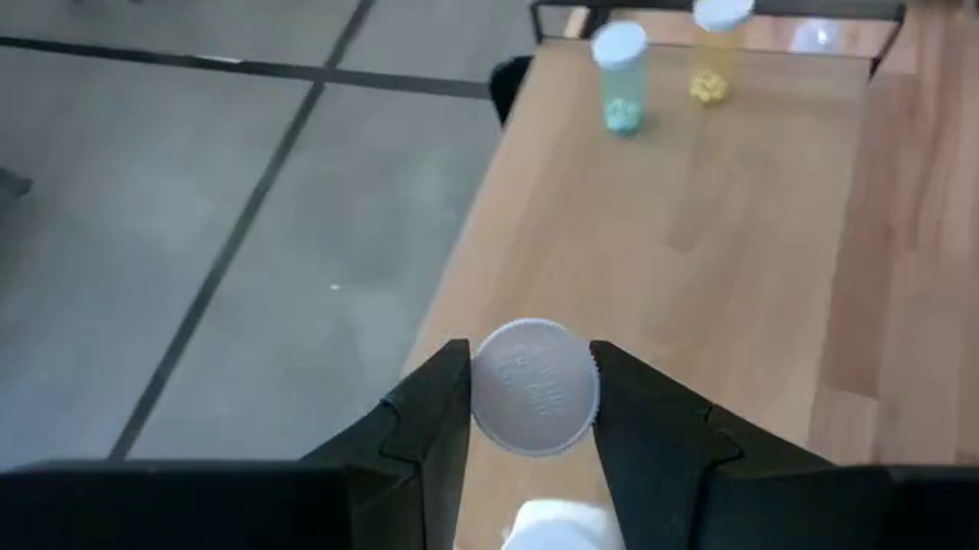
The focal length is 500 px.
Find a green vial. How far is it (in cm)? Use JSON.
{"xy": [620, 77], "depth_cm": 26.5}
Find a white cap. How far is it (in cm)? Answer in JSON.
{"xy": [534, 387], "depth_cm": 9.7}
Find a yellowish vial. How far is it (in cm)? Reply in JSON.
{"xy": [712, 48], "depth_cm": 26.1}
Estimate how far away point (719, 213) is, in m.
0.27
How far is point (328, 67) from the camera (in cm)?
194.3
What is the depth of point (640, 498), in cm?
7.7
